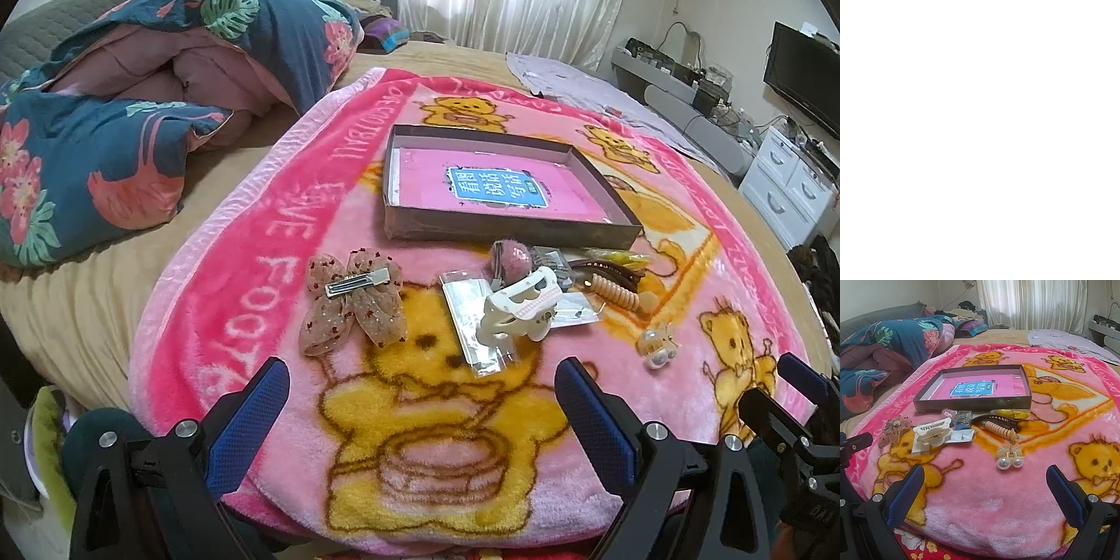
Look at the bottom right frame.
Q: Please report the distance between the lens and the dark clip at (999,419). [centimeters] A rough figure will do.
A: 30
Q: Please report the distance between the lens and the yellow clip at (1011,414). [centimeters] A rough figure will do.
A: 30
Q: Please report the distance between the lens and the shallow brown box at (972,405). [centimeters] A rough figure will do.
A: 35
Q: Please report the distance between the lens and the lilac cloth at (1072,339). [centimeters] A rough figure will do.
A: 107
